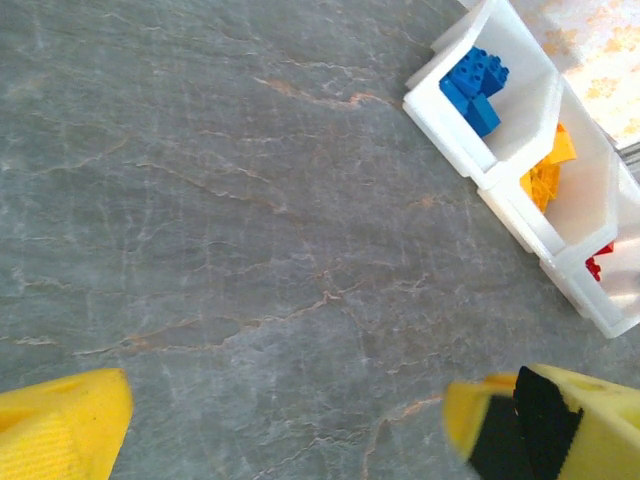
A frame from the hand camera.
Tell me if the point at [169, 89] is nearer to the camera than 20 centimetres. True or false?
False
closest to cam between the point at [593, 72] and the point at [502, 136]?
The point at [502, 136]
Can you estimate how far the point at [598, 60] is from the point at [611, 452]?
Roughly 77.2 centimetres
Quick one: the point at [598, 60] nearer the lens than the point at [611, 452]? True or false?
False
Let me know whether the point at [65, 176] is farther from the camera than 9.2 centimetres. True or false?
True
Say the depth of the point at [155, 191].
Roughly 22.7 centimetres
